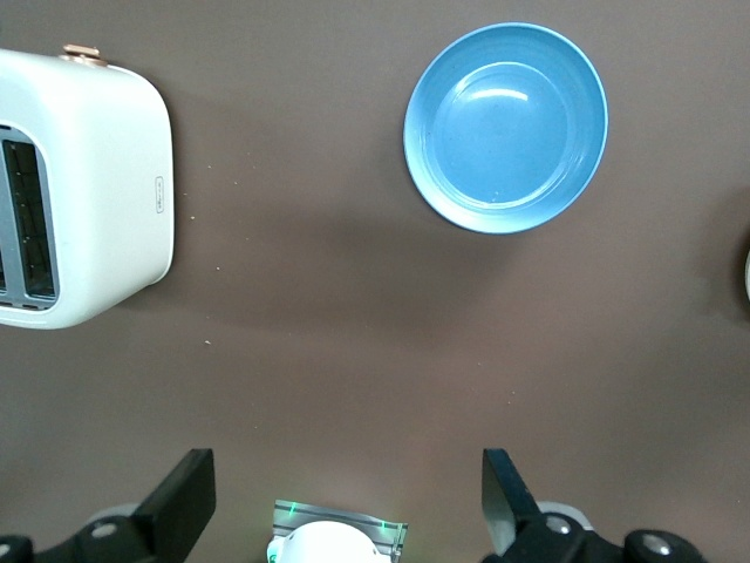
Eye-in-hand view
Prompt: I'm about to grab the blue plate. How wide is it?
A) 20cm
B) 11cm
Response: A)

